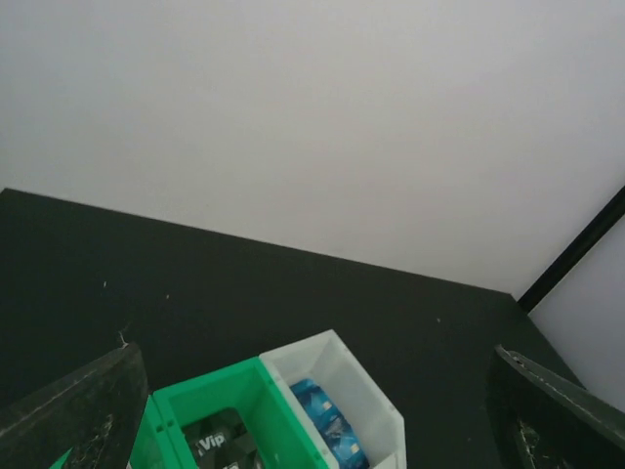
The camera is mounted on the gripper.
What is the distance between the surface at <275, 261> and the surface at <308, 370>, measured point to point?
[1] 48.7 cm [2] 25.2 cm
2
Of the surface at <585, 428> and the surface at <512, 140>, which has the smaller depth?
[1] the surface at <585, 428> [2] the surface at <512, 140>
1
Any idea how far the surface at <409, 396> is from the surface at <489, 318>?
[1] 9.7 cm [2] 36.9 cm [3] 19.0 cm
2
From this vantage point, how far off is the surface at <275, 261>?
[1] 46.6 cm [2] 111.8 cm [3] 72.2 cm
3
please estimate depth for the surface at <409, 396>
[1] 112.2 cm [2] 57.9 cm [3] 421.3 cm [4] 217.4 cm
2
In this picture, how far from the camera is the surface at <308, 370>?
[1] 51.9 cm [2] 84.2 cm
1
